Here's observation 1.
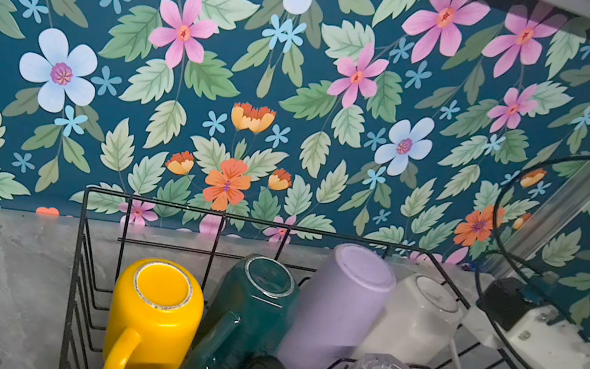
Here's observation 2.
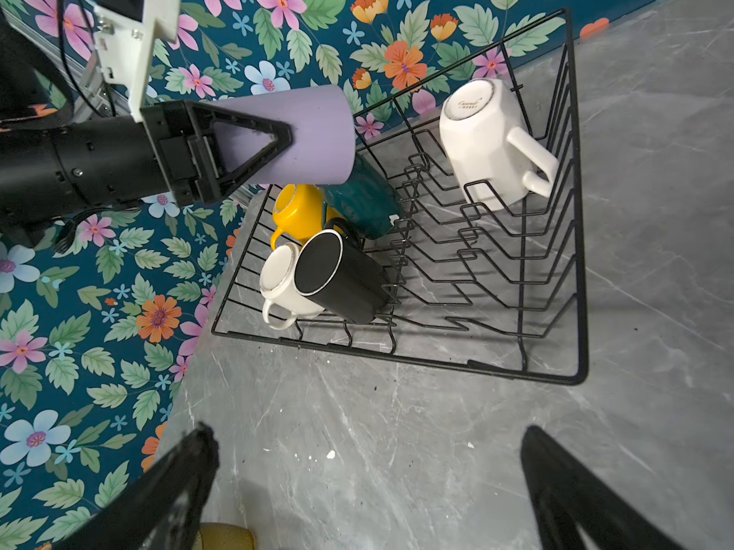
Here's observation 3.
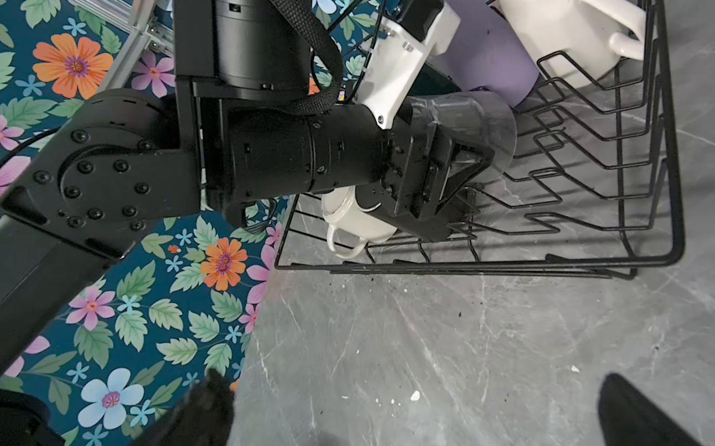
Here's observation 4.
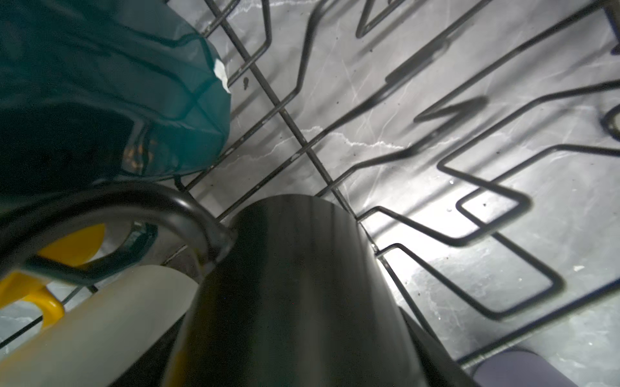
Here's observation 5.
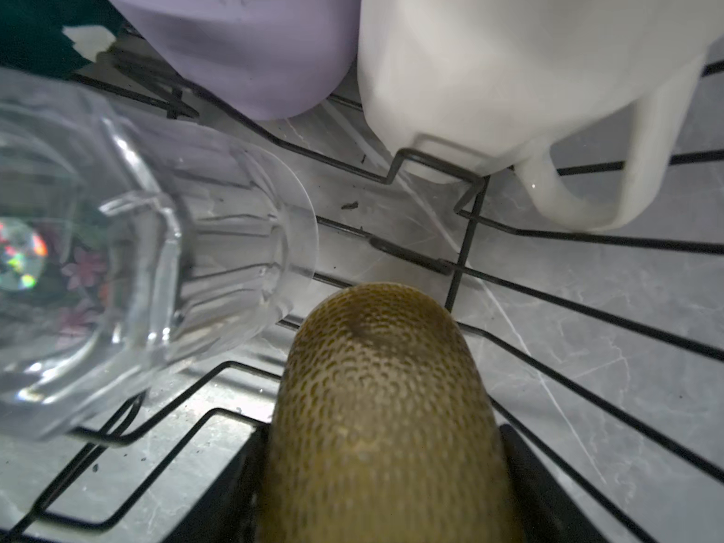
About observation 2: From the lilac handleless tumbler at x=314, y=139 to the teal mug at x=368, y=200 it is 141 millimeters.
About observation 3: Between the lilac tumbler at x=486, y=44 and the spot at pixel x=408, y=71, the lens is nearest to the spot at pixel x=408, y=71.
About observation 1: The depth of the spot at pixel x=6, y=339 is 321 millimeters.
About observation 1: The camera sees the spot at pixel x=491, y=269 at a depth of 924 millimeters.
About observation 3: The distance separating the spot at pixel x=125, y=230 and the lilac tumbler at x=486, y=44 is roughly 313 millimeters.
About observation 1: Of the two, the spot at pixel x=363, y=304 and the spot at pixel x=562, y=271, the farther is the spot at pixel x=562, y=271.
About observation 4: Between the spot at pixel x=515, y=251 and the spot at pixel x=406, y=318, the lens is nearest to the spot at pixel x=406, y=318.
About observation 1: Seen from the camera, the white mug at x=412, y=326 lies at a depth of 442 millimeters.
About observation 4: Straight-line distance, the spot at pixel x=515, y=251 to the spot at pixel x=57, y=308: 310 millimeters.
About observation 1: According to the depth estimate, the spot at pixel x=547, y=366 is 340 millimeters from the camera.
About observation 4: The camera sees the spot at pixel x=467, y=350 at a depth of 169 millimeters.
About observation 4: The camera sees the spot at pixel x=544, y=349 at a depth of 163 millimeters.
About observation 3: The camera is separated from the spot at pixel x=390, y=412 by 433 millimeters.
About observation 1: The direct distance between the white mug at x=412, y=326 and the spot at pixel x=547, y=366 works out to 118 millimeters.
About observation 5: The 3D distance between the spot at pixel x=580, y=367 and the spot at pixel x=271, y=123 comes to 214 millimeters.
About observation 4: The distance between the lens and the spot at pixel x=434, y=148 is 136 millimeters.
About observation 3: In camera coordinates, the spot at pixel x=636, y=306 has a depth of 257 millimeters.
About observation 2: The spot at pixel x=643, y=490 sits 222 millimeters from the camera.
